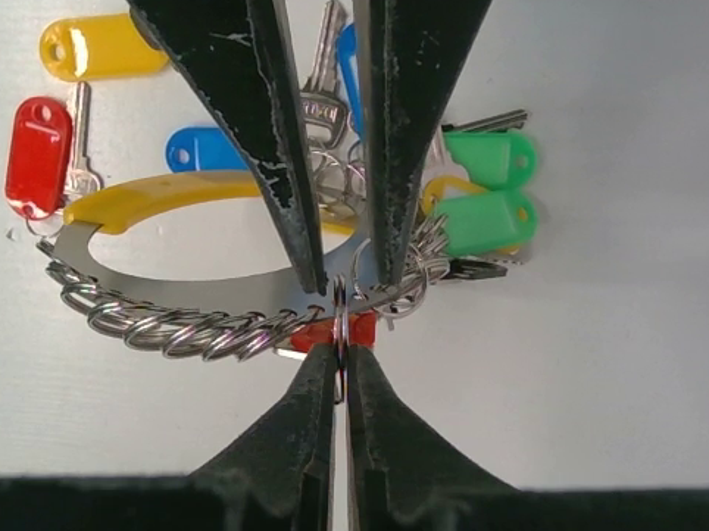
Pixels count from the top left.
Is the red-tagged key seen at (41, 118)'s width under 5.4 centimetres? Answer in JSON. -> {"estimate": true}
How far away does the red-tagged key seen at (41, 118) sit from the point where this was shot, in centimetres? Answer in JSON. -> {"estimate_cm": 24.3}
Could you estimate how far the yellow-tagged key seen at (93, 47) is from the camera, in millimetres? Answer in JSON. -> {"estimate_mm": 232}
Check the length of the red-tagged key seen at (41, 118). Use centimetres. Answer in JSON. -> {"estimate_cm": 4.9}
